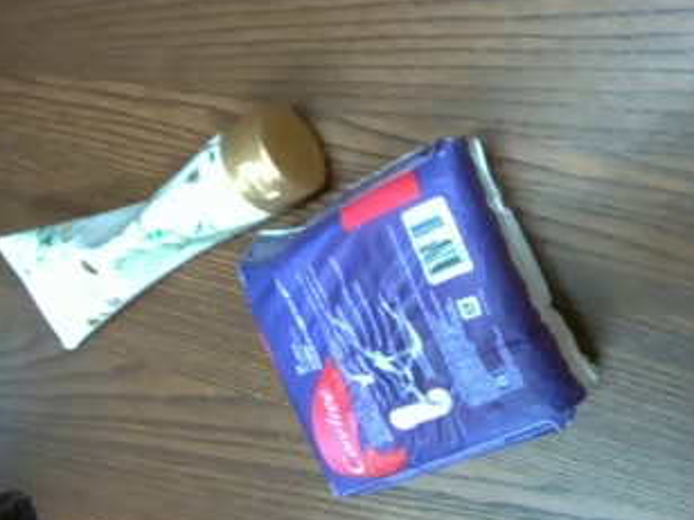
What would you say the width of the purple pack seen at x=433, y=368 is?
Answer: 126 mm
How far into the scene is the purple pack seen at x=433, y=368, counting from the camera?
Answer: 308 mm
